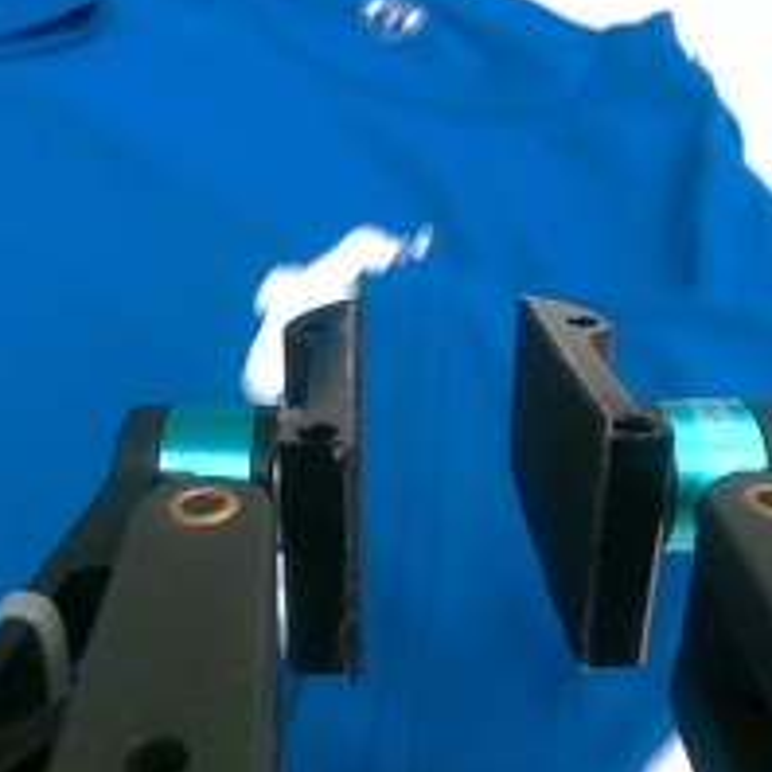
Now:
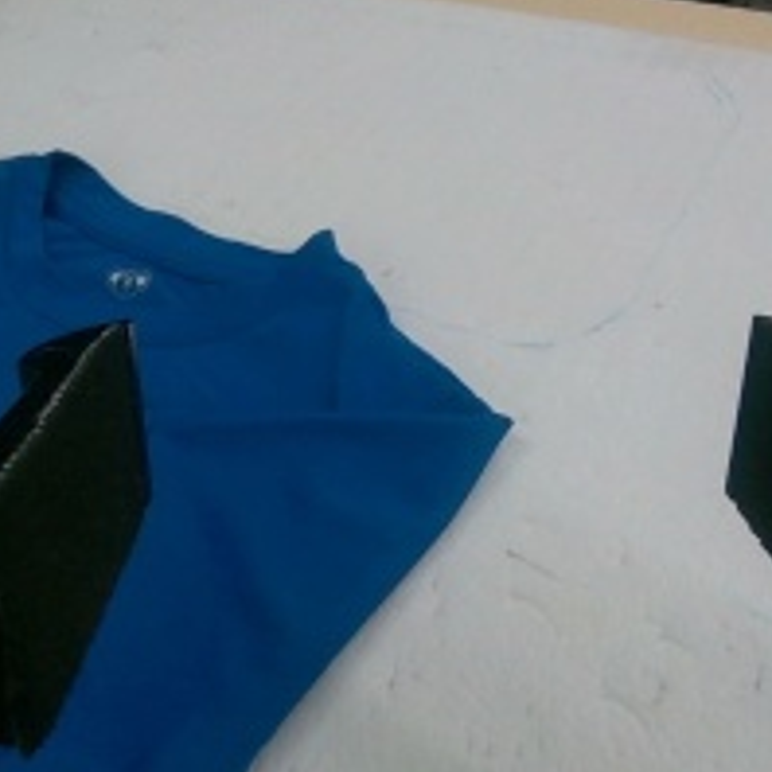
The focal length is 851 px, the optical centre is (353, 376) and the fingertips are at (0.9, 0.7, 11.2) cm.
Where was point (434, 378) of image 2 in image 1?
out of view
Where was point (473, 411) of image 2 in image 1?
out of view
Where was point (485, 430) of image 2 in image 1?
out of view
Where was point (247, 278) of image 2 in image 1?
[551, 53]
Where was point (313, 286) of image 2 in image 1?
[649, 88]
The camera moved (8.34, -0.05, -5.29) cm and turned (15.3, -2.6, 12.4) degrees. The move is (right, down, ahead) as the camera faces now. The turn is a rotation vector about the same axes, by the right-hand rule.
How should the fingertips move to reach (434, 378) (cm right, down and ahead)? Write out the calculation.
In image 1: out of view, so can't triangulate
Estimated depth ~ 23.5 cm
Right of the camera = (x - centre x) * depth / focal length = (434 - 353) * 23.5 / 851 = 2.2 cm
Down from the camera = (y - centre y) * depth / focal length = (378 - 376) * 23.5 / 851 = 0.1 cm
Offset = (right, down, depth) - fingertips = (2.2, 0.1, 23.5) - (0.9, 0.7, 11.2) = (1.3, -0.6, 12.3) cm
Between the fingers? no
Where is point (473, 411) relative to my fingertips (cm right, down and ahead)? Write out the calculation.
In image 1: out of view, so can't triangulate
Estimated depth ~ 22.7 cm
Right of the camera = (x - centre x) * depth / focal length = (473 - 353) * 22.7 / 851 = 3.2 cm
Down from the camera = (y - centre y) * depth / focal length = (411 - 376) * 22.7 / 851 = 0.9 cm
Offset = (right, down, depth) - fingertips = (3.2, 0.9, 22.7) - (0.9, 0.7, 11.2) = (2.3, 0.2, 11.5) cm
Between the fingers? no
